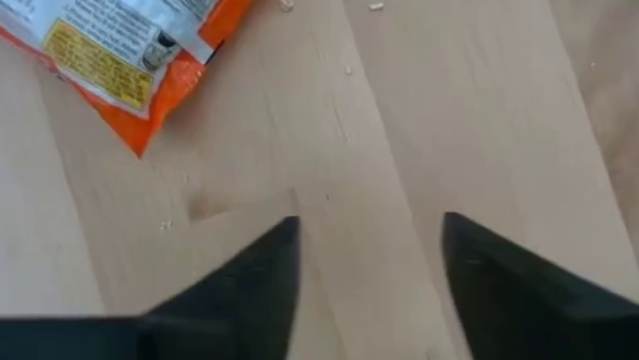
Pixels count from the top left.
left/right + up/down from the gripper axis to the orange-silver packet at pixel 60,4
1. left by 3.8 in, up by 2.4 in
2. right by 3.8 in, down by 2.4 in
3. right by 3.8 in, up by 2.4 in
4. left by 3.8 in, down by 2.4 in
1

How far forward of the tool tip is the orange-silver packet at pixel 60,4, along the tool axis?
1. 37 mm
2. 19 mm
1

